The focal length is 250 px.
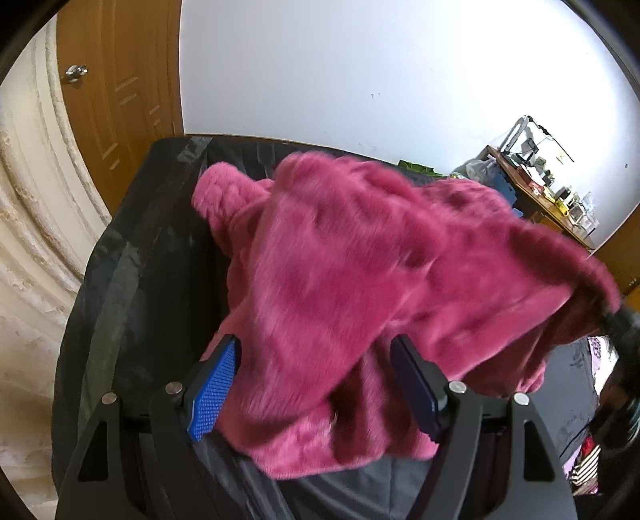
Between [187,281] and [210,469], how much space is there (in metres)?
0.212

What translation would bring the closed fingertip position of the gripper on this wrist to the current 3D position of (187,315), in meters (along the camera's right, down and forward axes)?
(-0.143, 0.011, 0.115)

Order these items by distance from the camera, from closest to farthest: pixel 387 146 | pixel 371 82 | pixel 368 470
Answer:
1. pixel 368 470
2. pixel 371 82
3. pixel 387 146

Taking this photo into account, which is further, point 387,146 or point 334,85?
point 387,146

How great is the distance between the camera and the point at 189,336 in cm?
23.4

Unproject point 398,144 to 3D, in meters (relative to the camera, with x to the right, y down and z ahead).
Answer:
(0.524, -0.839, 1.377)

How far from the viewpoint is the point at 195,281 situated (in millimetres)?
267

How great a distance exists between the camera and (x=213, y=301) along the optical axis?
26.0cm

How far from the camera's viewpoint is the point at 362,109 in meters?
1.183

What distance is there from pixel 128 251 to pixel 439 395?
368 millimetres

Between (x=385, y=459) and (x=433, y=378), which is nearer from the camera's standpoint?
(x=433, y=378)

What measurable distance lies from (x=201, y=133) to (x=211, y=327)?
1.590 meters

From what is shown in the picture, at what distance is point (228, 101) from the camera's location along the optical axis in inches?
44.33

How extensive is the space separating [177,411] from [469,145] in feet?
6.278

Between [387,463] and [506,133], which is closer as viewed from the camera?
[387,463]

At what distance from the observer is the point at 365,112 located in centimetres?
119.8

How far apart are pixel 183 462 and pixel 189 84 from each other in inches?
65.26

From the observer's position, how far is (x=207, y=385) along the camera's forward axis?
0.078 meters

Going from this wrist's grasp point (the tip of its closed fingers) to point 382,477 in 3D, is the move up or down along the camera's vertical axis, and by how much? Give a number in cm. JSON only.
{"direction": "down", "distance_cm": 18.6}

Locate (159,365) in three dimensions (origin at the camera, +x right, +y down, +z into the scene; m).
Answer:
(-0.167, 0.097, 0.209)

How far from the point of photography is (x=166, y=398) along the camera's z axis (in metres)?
0.065

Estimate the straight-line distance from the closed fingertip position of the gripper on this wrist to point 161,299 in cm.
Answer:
21.6

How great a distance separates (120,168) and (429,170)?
1.866 m

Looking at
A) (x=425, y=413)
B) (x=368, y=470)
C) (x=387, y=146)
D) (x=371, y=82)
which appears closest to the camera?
(x=425, y=413)

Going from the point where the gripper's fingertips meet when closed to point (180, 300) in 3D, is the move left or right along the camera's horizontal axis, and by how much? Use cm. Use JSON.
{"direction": "left", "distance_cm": 15.6}

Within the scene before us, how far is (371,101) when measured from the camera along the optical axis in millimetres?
1135

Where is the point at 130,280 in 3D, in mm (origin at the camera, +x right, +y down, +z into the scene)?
(-237, 8, 248)
